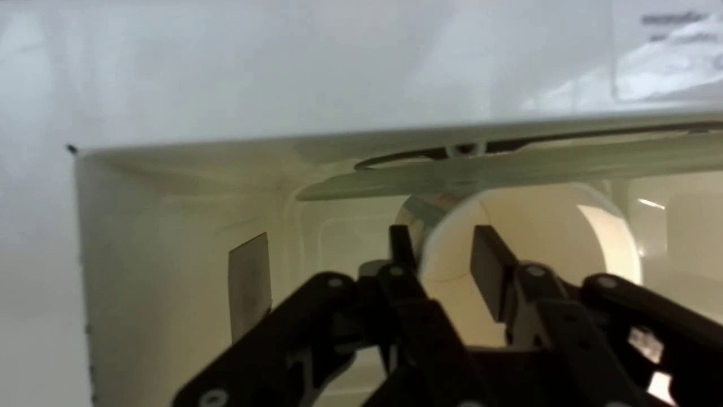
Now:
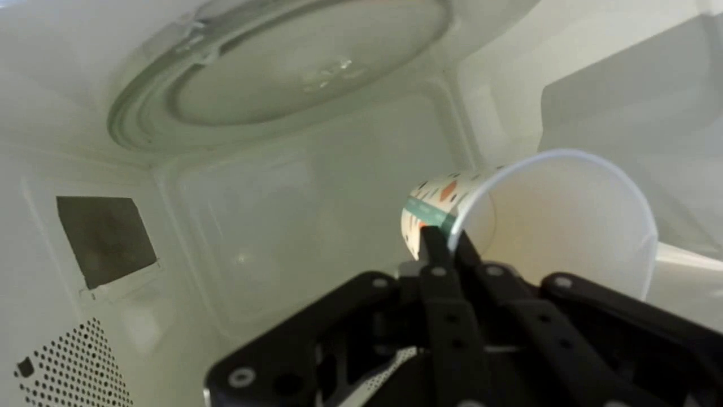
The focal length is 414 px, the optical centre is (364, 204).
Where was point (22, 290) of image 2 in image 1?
hidden
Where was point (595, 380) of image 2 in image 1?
on the gripper
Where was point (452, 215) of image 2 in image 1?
moved
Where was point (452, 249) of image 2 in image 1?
on the gripper
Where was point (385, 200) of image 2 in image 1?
hidden
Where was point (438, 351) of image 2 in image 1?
on the gripper
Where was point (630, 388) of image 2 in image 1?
on the gripper
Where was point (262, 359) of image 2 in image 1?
on the gripper
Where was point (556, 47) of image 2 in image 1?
out of view
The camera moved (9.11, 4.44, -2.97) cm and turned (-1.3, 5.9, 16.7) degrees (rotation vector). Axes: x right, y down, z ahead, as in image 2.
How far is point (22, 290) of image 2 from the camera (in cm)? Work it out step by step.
Match in image 1: hidden, so can't triangulate
Depth: about 17.4 cm
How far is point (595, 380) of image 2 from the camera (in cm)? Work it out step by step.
Match in image 1: it moves with the camera, so can't triangulate
Depth: about 7.5 cm
